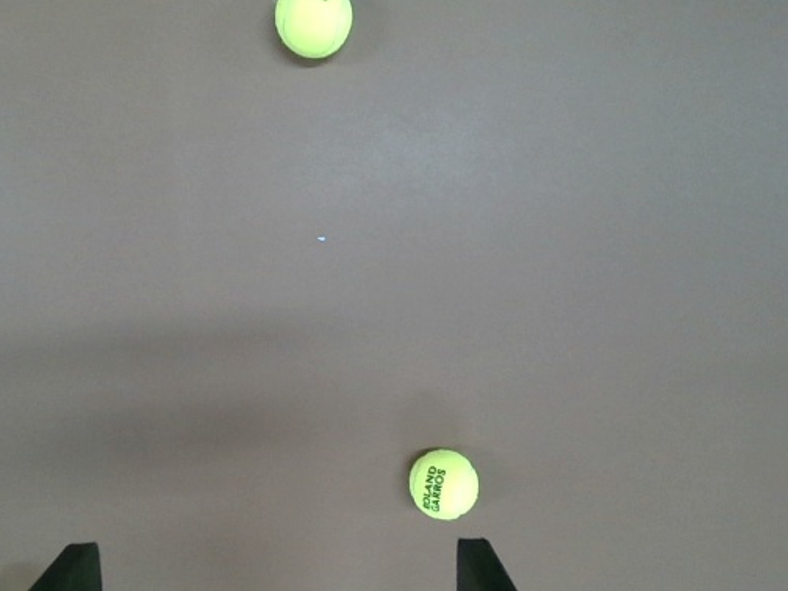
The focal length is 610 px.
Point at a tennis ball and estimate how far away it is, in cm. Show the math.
Location: (313, 14)
Edge pixels: (275, 15), (351, 15)
Apparent size = 351 − 275 = 76 px
Actual size ≈ 6.5 cm
Depth = focal length × actual size ÷ apparent size = 610 × 6.5 ÷ 76 = 52.2 cm
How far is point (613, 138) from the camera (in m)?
0.586
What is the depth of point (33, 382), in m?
0.625
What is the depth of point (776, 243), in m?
0.604
